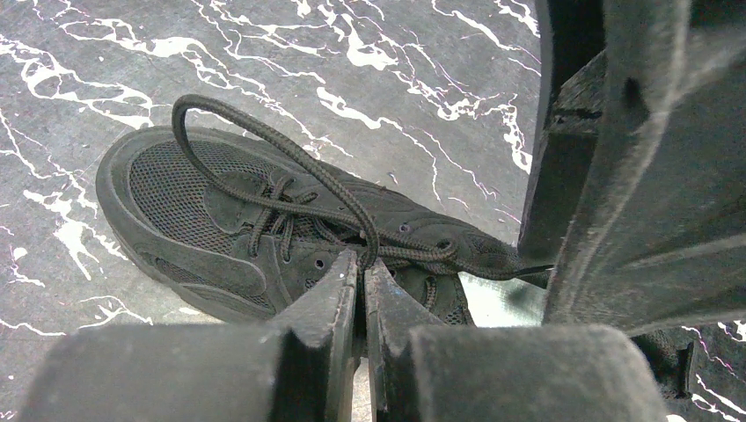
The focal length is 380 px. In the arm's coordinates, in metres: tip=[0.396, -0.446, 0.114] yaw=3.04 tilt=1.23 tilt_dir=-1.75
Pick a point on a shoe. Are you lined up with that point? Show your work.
Shoe: pixel (234, 214)
Spot straight below the gripper: (328, 293)
Error right in the picture ~ -0.051 m
Error up in the picture ~ 0.022 m
Picture right, in the arm's axes = (cos(yaw), sin(yaw)) = (cos(3.04), sin(3.04)) = (-0.995, 0.101)
Picture up, in the arm's axes = (-sin(yaw), cos(yaw)) = (-0.101, -0.995)
Move = error right * picture right + error up * picture up = -0.051 * (-0.995, 0.101) + 0.022 * (-0.101, -0.995) = (0.049, -0.027) m
Target = tip + move = (0.396, -0.446) + (0.049, -0.027) = (0.445, -0.473) m
Distance to move = sqrt(0.049**2 + (-0.027)**2) = 0.056 m
Lined up (within 0.02 m)? 0.056 >= 0.02, so no
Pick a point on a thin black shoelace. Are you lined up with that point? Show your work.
Thin black shoelace: pixel (410, 251)
Spot straight below the gripper: (328, 293)
Error right in the picture ~ 0.018 m
Error up in the picture ~ 0.002 m
Picture right, in the arm's axes = (cos(yaw), sin(yaw)) = (cos(3.04), sin(3.04)) = (-0.995, 0.101)
Picture up, in the arm's axes = (-sin(yaw), cos(yaw)) = (-0.101, -0.995)
Move = error right * picture right + error up * picture up = 0.018 * (-0.995, 0.101) + 0.002 * (-0.101, -0.995) = (-0.018, 0.000) m
Target = tip + move = (0.396, -0.446) + (-0.018, 0.000) = (0.378, -0.446) m
Distance to move = sqrt((-0.018)**2 + 0.000**2) = 0.018 m
Lined up (within 0.02 m)? 0.018 < 0.02, so yes
